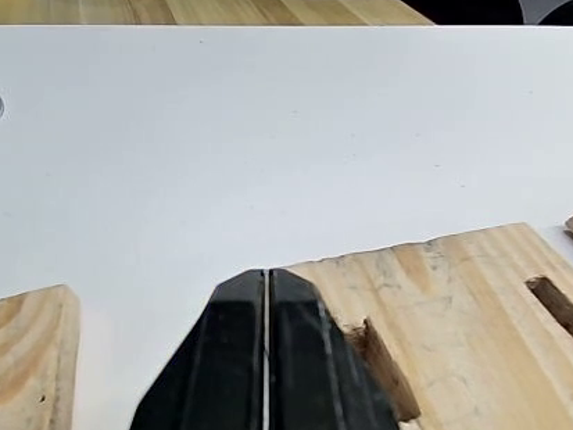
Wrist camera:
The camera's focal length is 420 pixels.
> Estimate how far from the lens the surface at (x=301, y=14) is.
about 50.9 centimeters
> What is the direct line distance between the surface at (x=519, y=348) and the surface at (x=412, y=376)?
about 4.6 centimeters
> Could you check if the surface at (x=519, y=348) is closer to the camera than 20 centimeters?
yes
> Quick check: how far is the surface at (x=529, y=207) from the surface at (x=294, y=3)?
about 39.2 centimeters
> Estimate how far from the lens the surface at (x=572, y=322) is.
about 17.8 centimeters
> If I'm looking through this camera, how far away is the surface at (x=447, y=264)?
about 18.4 centimeters
